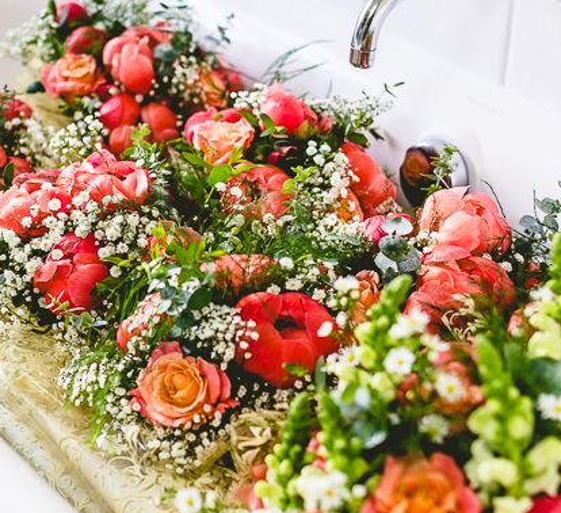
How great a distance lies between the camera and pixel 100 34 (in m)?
1.76

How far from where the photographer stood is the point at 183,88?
1.69m

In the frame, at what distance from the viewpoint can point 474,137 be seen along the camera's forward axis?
1.61 meters

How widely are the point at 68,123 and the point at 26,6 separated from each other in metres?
0.51

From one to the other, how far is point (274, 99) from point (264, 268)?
356 millimetres

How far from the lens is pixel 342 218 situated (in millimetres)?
1432

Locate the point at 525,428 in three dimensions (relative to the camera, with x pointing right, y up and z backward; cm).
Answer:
(16, -11, -83)

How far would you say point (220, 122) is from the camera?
1495 millimetres

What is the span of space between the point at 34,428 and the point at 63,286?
0.48 ft

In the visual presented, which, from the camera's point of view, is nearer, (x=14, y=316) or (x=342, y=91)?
(x=14, y=316)

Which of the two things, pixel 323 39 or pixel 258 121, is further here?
pixel 323 39

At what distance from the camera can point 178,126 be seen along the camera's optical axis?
169cm

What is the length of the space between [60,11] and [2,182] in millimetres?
381

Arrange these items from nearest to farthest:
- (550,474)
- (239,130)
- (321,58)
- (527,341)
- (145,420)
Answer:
(550,474)
(527,341)
(145,420)
(239,130)
(321,58)

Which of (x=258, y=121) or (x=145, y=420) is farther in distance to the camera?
(x=258, y=121)

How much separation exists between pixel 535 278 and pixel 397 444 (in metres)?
0.43

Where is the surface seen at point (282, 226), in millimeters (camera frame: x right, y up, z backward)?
(2, 31, -1323)

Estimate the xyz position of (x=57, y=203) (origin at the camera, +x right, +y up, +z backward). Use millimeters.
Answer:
(-231, 55, -1303)

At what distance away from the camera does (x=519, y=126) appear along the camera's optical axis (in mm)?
1581

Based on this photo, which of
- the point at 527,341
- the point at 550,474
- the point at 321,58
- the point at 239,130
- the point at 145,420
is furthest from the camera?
the point at 321,58

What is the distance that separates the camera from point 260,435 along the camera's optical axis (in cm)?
113

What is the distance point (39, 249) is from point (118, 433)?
24 cm

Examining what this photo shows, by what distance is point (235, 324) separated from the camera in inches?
45.5
